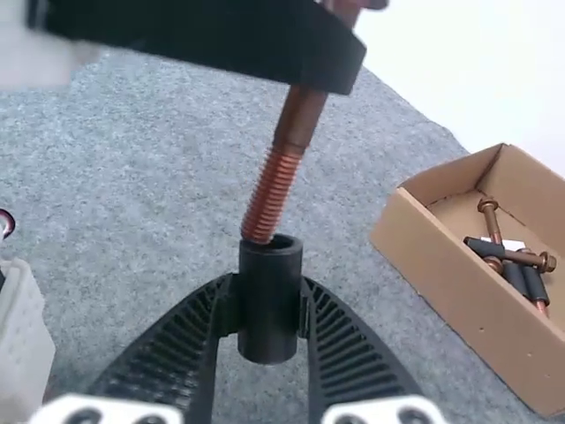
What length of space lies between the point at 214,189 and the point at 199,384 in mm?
292

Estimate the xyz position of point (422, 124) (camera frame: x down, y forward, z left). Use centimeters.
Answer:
(-11.6, 53.1, -17.5)

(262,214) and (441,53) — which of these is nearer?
(262,214)

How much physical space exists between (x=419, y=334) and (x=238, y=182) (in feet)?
0.676

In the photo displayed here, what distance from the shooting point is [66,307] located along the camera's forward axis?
0.262 m

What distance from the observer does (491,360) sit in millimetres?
301

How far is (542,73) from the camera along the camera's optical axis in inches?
17.11

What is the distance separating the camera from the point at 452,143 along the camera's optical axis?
517 mm

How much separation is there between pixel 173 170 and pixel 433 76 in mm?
375

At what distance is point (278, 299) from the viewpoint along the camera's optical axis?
0.123 meters

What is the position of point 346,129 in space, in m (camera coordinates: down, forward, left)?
(-0.101, 0.485, -0.068)

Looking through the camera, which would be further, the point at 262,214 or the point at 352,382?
the point at 262,214

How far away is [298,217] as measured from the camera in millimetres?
366

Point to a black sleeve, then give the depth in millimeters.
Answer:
(270,296), 122 millimeters

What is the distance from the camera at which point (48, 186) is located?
326 mm

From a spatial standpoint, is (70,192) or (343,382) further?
(70,192)

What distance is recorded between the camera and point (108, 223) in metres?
0.315

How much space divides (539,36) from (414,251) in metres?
0.294
